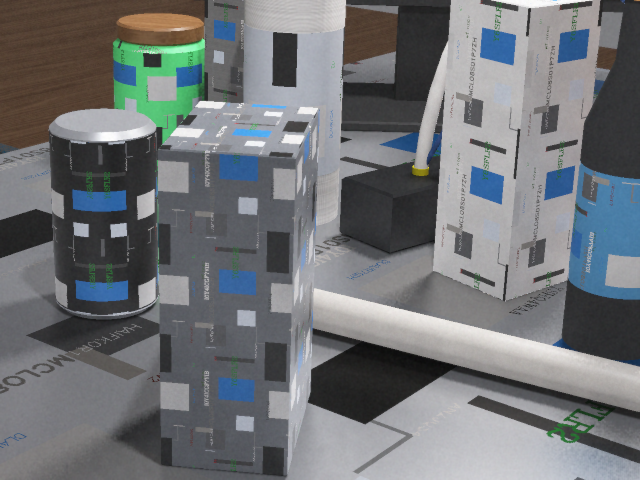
the hammer at (479, 349) further from lens than pixel (573, 145)

Nope.

How much distance separates the camera from the can at (104, 212), in centimeters? Round it.

78 cm.

the jar at (159, 68) vs pixel (396, 66), which is further away

Probably pixel (396, 66).

Which sits further from the lens, pixel (505, 311) or the box at (236, 284)?

Pixel (505, 311) is farther.

ok so pixel (633, 344) and pixel (185, 248), which one is further away from the camera in this shot

Looks like pixel (633, 344).

Pixel (132, 337) is how far from the camera, in centimeters? Round it.

Maybe 79 cm.

